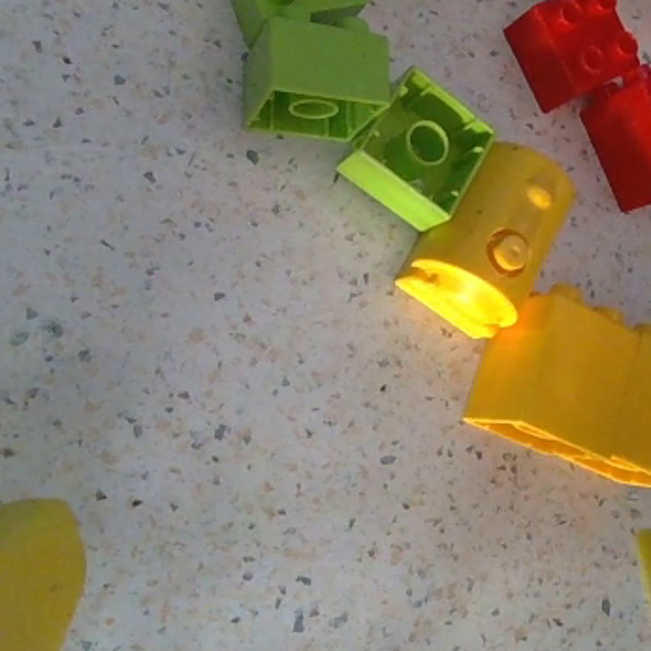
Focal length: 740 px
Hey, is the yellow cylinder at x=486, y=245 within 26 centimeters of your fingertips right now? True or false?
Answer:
True
